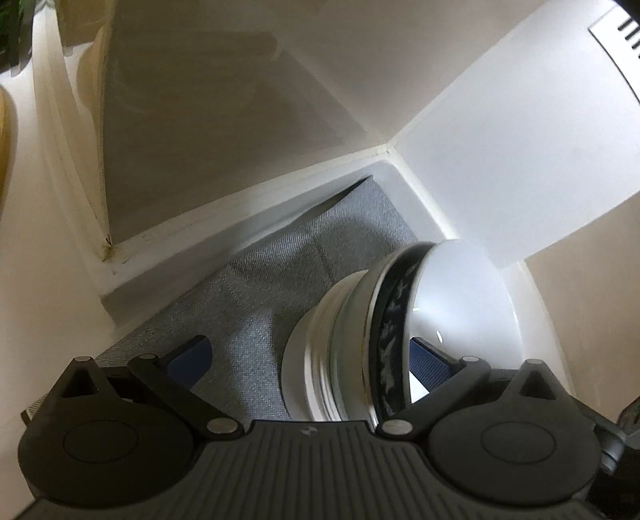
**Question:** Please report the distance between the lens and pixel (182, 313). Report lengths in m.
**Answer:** About 0.159 m

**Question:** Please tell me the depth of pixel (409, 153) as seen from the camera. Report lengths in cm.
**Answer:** About 25.6 cm

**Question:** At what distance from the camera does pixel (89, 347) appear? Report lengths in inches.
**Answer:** About 4.7 in

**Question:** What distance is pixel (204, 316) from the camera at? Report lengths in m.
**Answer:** About 0.165 m

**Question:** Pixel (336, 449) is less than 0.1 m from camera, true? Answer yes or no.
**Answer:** Yes

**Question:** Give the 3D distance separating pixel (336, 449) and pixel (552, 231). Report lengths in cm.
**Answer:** About 26.2 cm

